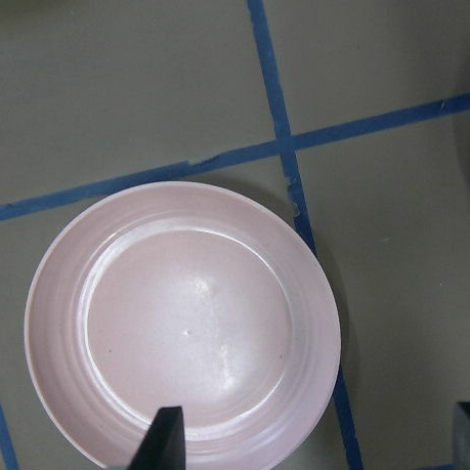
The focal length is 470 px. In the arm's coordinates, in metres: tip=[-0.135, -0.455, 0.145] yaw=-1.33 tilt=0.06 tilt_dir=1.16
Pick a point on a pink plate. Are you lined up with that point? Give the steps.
Pink plate: pixel (177, 294)
Going straight down, the gripper lands at: (312, 318)
Gap right in the image ≈ -0.091 m
Gap up in the image ≈ 0.016 m
Image right, in the arm's axes = (cos(yaw), sin(yaw)) = (cos(-1.33), sin(-1.33)) = (0.238, -0.971)
Image up, in the arm's axes = (-sin(yaw), cos(yaw)) = (0.971, 0.238)
Move = gap right · image right + gap up · image up = -0.091 · (0.238, -0.971) + 0.016 · (0.971, 0.238) = (-0.006, 0.092) m
New position = tip + move = (-0.135, -0.455) + (-0.006, 0.092) = (-0.141, -0.363) m
Distance to move = √((-0.006)² + 0.092²) = 0.092 m
Lined up (within 0.02 m)? 0.092 ≥ 0.02, so no
